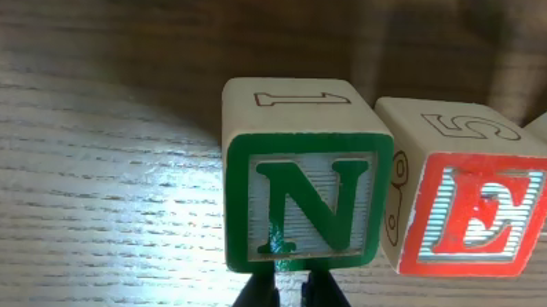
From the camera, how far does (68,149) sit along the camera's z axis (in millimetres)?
103

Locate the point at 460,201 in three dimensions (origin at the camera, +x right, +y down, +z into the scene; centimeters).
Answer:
(3.6, 0.9, 8.6)

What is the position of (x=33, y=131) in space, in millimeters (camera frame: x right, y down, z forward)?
(-53, -5, 100)

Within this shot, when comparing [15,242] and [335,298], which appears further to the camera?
[15,242]

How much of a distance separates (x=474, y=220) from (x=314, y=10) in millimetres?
55

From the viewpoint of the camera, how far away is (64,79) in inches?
3.78

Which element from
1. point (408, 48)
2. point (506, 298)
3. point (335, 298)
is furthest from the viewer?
point (506, 298)

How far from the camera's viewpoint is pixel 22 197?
4.23 inches

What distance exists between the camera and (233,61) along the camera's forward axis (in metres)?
0.10

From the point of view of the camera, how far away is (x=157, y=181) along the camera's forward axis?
4.32 inches

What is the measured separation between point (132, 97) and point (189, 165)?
0.069 ft

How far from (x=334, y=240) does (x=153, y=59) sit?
2.10 inches

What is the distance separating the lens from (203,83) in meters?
0.10

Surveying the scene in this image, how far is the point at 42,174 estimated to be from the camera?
105 millimetres

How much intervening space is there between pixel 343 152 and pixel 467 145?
0.03 m

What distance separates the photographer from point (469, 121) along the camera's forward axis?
9.6 cm

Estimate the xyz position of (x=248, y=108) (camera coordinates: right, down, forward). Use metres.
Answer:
(-0.005, -0.009, 0.085)

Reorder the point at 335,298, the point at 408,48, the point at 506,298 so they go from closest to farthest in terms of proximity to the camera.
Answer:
the point at 335,298 < the point at 408,48 < the point at 506,298

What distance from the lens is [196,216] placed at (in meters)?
0.12

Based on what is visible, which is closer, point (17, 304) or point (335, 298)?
point (335, 298)

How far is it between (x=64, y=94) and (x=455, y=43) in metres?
0.09

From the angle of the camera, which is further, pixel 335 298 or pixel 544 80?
pixel 544 80
